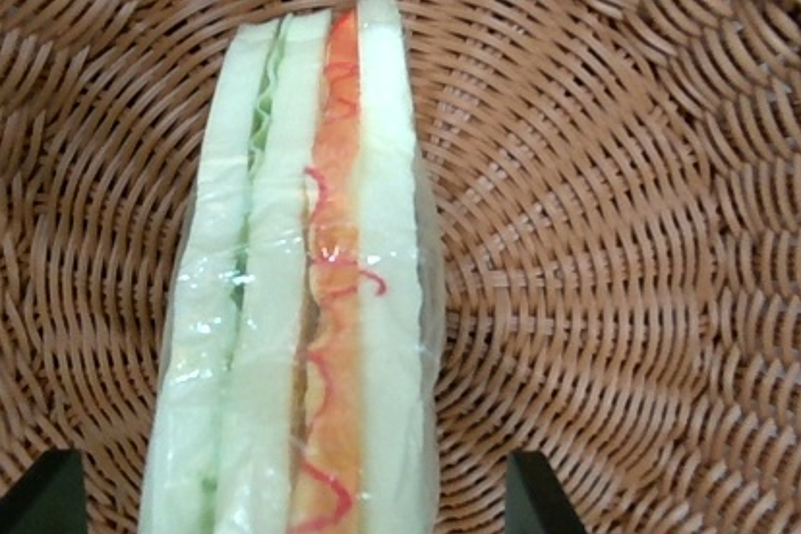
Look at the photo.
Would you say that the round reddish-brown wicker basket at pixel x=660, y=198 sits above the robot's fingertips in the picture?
yes
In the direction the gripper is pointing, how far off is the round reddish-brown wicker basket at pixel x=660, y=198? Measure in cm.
6.8
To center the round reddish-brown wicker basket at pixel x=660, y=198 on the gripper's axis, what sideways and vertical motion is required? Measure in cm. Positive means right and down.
10.3, -5.0
